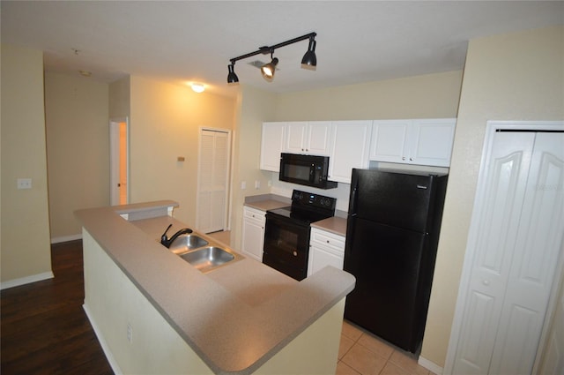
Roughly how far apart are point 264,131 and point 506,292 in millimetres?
3198

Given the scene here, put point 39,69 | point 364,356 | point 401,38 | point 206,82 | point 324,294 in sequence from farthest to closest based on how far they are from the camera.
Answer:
1. point 206,82
2. point 39,69
3. point 364,356
4. point 401,38
5. point 324,294

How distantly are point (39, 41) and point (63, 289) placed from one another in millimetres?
2602

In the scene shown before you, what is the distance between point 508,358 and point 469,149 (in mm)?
1551

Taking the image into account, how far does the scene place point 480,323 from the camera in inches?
77.0

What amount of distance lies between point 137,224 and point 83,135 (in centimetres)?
267

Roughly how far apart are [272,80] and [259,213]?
178 centimetres

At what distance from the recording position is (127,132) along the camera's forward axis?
3668 mm

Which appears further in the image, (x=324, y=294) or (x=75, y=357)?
(x=75, y=357)

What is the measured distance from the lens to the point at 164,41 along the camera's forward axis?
2.24 m

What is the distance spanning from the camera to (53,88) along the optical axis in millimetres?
3793

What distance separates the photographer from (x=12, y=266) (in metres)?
2.90

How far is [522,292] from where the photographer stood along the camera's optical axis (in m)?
1.79

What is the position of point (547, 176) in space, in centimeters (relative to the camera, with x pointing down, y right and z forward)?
(-7, 173, 167)

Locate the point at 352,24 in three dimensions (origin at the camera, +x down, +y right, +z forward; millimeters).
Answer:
(-1102, 473, 1733)

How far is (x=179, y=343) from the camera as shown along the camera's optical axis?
1.12 metres

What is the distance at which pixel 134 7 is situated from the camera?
5.58ft

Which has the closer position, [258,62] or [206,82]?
[258,62]

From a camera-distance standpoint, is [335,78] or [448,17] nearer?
[448,17]

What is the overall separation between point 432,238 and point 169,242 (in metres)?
2.24

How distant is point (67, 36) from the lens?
7.54 feet

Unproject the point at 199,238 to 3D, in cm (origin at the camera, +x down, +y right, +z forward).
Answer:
(45, -73, 227)

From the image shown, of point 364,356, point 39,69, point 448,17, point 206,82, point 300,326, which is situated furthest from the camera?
point 206,82
